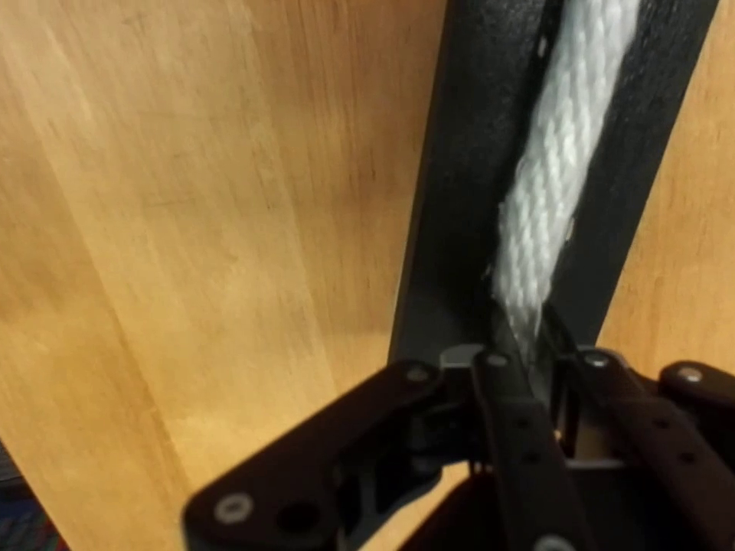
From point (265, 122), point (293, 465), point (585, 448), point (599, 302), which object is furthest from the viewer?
point (265, 122)

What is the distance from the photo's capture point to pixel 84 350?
0.781 feet

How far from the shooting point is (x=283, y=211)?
216mm

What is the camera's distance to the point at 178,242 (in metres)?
0.219

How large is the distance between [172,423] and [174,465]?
0.026 metres

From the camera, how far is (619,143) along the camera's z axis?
15.1cm

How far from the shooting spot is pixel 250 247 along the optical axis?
8.75 inches

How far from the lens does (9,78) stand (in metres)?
0.190

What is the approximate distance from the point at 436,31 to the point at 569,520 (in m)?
0.166

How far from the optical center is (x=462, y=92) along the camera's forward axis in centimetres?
14.3

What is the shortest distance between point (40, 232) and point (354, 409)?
0.531 feet

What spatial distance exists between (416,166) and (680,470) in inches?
5.93

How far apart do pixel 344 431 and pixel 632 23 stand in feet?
0.383

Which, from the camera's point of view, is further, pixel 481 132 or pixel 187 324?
pixel 187 324

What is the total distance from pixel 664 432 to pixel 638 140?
0.302ft

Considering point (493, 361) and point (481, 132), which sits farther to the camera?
point (481, 132)

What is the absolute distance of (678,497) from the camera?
75mm

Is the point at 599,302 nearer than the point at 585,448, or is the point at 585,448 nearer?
the point at 585,448

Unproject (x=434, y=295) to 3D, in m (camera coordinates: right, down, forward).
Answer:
(0.021, 0.006, 0.171)

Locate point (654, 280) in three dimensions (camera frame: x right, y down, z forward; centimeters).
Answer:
(12.8, 0.2, 24.2)

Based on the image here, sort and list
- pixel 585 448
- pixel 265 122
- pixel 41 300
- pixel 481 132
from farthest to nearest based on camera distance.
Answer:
pixel 41 300 > pixel 265 122 > pixel 481 132 > pixel 585 448

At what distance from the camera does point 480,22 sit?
136 mm

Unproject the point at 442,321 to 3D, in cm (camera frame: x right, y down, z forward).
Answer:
(2.4, 1.4, 17.5)
